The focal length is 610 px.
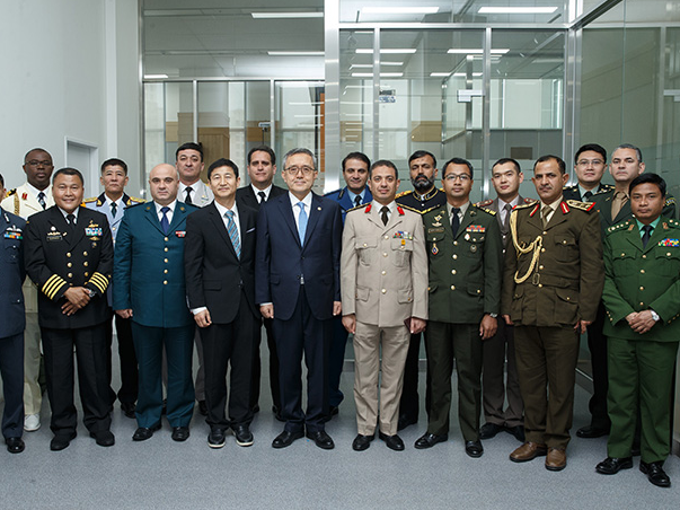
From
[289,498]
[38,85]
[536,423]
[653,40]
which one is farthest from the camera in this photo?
[38,85]

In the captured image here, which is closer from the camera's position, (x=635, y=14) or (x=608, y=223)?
(x=608, y=223)

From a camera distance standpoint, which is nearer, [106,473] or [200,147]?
[106,473]

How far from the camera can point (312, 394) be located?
3.71 m

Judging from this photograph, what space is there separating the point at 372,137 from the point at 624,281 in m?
2.86

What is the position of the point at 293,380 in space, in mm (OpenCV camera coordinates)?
(-285, 772, 3703)

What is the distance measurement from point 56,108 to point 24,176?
3.36ft

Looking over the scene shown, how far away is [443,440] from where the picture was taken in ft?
12.3

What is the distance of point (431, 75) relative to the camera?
18.4 feet

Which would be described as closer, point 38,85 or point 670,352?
point 670,352

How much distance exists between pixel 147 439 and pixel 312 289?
143cm

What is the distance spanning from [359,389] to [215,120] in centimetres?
545

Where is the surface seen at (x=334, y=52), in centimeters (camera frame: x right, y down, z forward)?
(-5, -182, 546)

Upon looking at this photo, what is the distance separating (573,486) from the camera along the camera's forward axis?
3.17 m

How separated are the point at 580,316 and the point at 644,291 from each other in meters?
0.34

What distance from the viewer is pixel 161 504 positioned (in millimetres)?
2882

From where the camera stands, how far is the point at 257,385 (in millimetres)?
4172

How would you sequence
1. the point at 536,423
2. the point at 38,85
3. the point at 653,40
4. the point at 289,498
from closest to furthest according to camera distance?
the point at 289,498 < the point at 536,423 < the point at 653,40 < the point at 38,85

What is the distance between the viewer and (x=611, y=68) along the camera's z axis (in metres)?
5.00

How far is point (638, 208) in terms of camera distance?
10.6ft

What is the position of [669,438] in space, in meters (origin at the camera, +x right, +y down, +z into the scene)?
(1.77, 0.99, 3.32)

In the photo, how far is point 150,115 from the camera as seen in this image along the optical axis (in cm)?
791

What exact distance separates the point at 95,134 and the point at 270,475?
474 centimetres
